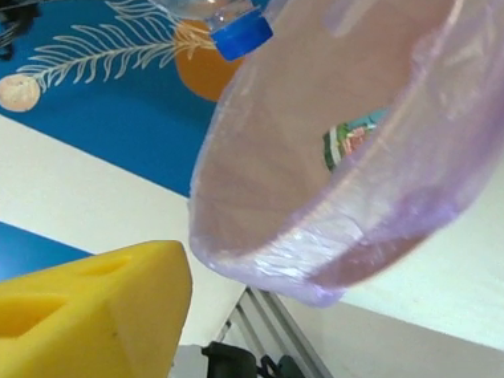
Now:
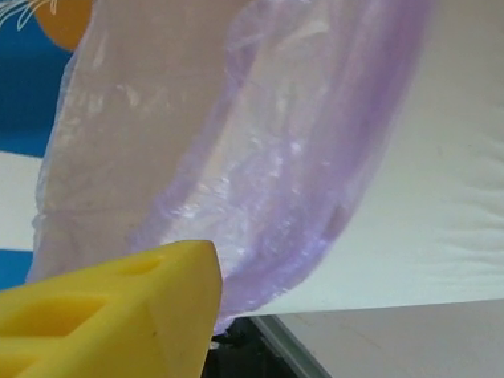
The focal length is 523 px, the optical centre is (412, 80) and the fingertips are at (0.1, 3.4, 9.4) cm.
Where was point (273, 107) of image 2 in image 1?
[438, 98]
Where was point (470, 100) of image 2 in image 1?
out of view
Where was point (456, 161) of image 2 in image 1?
out of view
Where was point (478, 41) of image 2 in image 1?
out of view
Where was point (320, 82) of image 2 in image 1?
[472, 88]
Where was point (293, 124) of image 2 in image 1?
[451, 112]
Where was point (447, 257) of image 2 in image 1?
out of view
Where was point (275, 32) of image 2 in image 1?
[445, 50]
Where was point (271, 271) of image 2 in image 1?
[406, 229]
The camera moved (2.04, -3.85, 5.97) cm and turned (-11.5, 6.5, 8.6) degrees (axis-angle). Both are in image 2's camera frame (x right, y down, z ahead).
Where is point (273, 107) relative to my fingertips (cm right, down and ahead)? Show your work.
In image 1: (438, 98)
Lens distortion: small
Without the rotation = (438, 98) rotated by (11.5, -6.5, -8.6) degrees = (373, -7)
Disparity in y = -7 - 107 = -114 px
Pixels from centre = -7 - 80 = -87 px
Depth = (focal length × move down - pixels from centre × move ahead) / disparity = (523 × (-3.85) - (-87) × 5.97) / (-114) = (-2013.55 - (-519.39)) / (-114) = -1494.16 / (-114) = 13.1 cm
Right of the camera = (x - centre x) × depth / focal length = (273 - 412) × 13.1 / 523 = -3.5 cm
Down from the camera = (y - centre y) × depth / focal length = (107 - 80) × 13.1 / 523 = 0.7 cm
Offset = (right, down, depth) - fingertips = (-3.5, 0.7, 13.1) - (0.1, 3.4, 9.4) = (-3.6, -2.7, 3.7) cm
Is that point where the fingertips would close? no
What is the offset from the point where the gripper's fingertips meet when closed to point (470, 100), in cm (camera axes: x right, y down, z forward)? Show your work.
In image 1: out of view, so can't triangulate
Estimated depth ≈ 20.3 cm
Right of the camera = (x - centre x) × depth / focal length = (470 - 412) × 20.3 / 523 = 2.3 cm
Down from the camera = (y - centre y) × depth / focal length = (100 - 80) × 20.3 / 523 = 0.8 cm
Offset = (right, down, depth) - fingertips = (2.3, 0.8, 20.3) - (0.1, 3.4, 9.4) = (2.2, -2.6, 10.9) cm
Is that point where the fingertips would close? no
